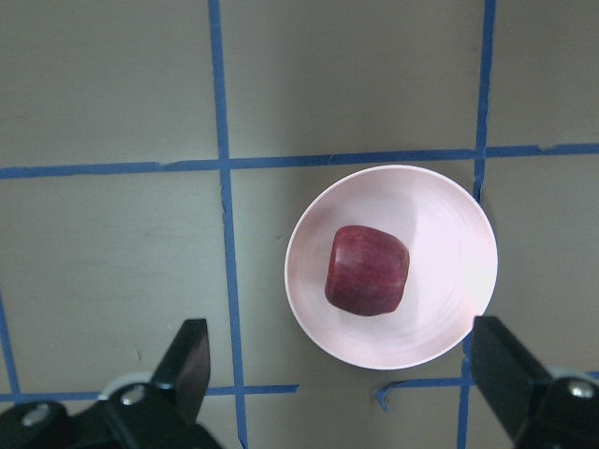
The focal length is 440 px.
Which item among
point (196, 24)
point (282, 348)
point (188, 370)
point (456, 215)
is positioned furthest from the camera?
point (282, 348)

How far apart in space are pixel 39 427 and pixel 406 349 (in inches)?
15.40

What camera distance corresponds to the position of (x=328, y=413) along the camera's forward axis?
47.5 centimetres

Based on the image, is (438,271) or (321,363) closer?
(438,271)

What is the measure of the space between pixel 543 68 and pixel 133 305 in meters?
0.45

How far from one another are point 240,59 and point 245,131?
6.3cm

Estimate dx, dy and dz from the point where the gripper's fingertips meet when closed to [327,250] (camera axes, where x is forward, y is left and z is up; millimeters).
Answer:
(266, -8, 12)

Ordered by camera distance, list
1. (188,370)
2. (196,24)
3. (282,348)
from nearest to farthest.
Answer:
(188,370)
(196,24)
(282,348)

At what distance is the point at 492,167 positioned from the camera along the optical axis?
0.41 metres

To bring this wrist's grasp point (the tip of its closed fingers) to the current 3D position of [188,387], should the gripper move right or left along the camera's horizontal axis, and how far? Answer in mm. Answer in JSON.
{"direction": "left", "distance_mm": 44}

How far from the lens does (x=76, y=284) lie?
0.44m

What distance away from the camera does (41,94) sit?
1.304 feet

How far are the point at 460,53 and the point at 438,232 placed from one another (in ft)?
0.54

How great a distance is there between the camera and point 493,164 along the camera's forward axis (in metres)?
0.41

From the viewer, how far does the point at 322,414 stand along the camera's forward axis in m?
0.47

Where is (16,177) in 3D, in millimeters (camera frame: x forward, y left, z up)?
(415, 276, 43)

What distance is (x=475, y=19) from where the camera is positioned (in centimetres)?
38.4

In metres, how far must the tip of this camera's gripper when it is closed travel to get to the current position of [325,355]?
0.32

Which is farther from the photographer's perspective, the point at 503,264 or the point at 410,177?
the point at 503,264

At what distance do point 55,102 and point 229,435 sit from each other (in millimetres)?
382

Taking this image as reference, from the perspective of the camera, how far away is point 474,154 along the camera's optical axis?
411 millimetres

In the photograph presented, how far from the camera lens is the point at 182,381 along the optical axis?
0.12 meters

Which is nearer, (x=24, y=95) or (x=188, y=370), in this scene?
(x=188, y=370)

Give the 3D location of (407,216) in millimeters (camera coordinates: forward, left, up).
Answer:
(419, -96, 6)

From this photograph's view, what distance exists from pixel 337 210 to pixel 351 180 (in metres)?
0.04

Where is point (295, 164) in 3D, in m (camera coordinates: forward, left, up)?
(0.413, 0.011, 0.055)

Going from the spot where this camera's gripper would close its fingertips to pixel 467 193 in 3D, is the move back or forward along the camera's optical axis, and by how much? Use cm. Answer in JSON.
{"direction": "forward", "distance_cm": 23.0}
